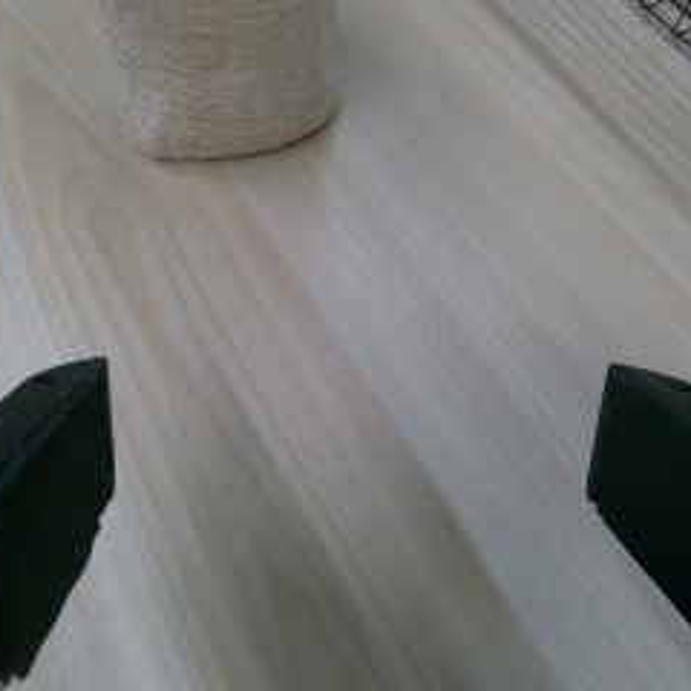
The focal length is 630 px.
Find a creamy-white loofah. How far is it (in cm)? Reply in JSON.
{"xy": [226, 79], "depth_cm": 14.3}
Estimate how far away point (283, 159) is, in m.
0.17
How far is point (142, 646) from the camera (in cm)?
12.7
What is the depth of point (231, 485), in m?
0.14
